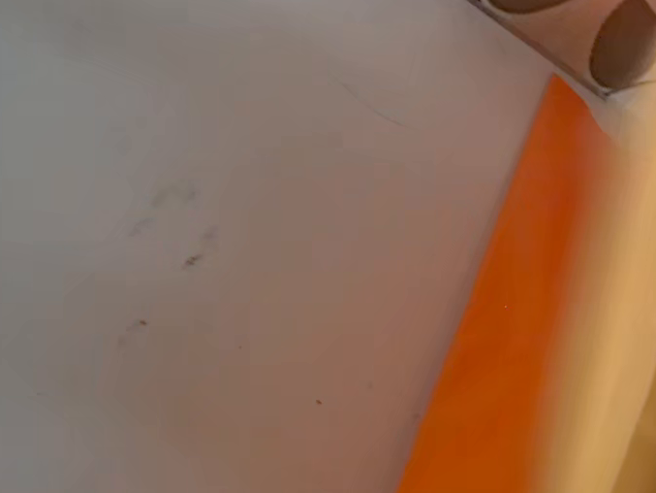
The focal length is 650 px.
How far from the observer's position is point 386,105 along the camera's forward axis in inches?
16.11

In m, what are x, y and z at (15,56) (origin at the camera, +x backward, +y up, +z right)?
(-0.319, 0.076, -0.122)

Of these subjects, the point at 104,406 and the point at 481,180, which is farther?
the point at 481,180

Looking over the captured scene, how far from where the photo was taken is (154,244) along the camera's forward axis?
31.4 centimetres

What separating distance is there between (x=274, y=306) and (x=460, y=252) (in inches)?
4.85

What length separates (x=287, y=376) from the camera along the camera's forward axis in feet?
1.040

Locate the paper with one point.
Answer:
(507,374)

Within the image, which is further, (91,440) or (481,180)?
(481,180)

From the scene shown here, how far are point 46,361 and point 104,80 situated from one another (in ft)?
0.396

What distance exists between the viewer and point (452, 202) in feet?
1.327

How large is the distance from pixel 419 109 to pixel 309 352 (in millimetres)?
175

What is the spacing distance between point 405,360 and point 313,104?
0.144 meters

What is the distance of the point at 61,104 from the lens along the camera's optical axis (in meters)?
0.320

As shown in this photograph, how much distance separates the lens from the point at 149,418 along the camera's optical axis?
11.32 inches

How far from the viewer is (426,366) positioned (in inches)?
13.84

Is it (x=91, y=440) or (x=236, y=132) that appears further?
(x=236, y=132)

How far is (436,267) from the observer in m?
0.379

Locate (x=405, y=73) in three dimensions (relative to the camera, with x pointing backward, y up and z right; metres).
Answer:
(-0.429, 0.107, 0.053)
